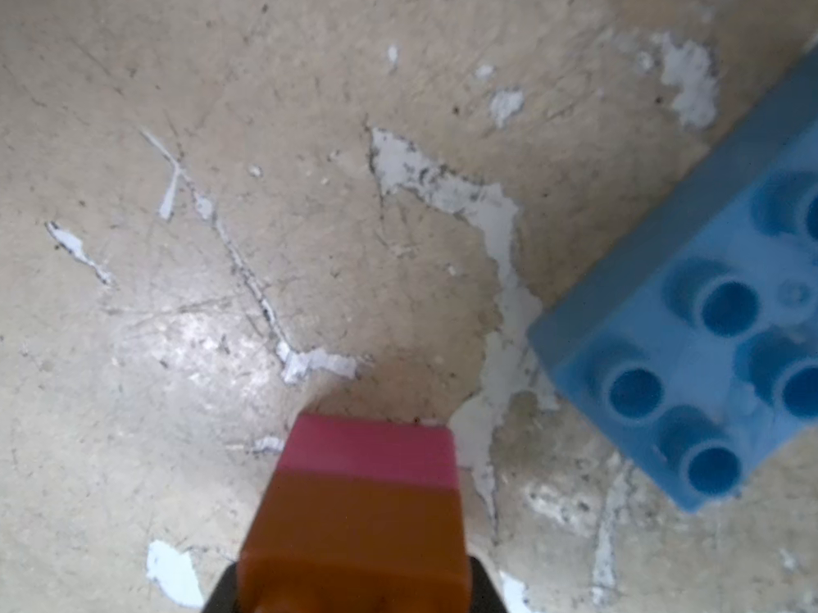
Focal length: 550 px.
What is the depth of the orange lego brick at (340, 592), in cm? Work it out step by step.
Actual span ≈ 3.1 cm
Edge pixels: (238, 587), (470, 599)
Apparent span = √((470 − 238)² + (599 − 587)²) = 232 px
Distance = focal length × actual span / apparent span = 550 × 3.1 / 232 = 7.3 cm
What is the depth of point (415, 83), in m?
0.10
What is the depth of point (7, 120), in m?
0.11
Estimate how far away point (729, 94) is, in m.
0.09
